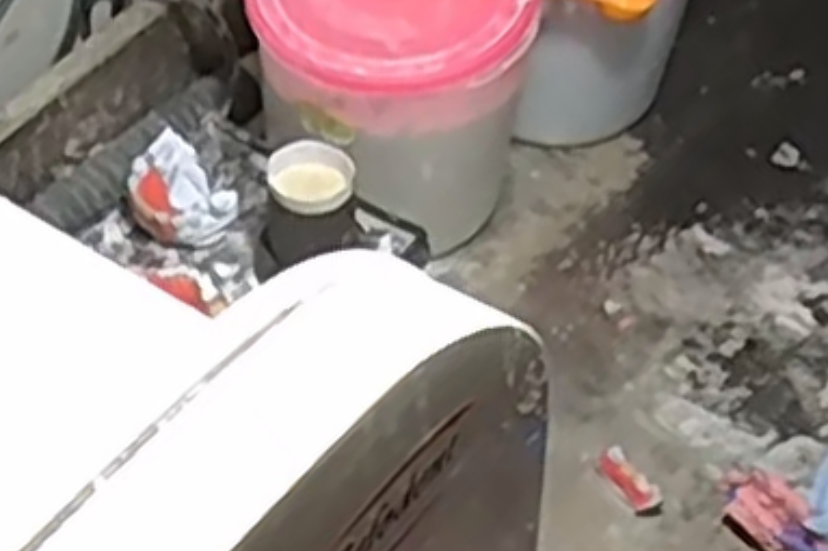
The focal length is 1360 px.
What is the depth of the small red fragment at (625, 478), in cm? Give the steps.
Endpoints: (603, 452), (656, 513)
True span ≈ 4.5 cm
Apparent span = √((656 - 603)² + (513 - 452)²) = 81 px
Depth = focal length × true span / apparent span = 1360 × 4.5 / 81 = 75.6 cm
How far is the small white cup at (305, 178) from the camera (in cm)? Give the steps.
Endpoints: (265, 174), (355, 174)
True span ≈ 4.5 cm
Apparent span = 355 - 265 = 90 px
Depth = focal length × true span / apparent span = 1360 × 4.5 / 90 = 68.0 cm
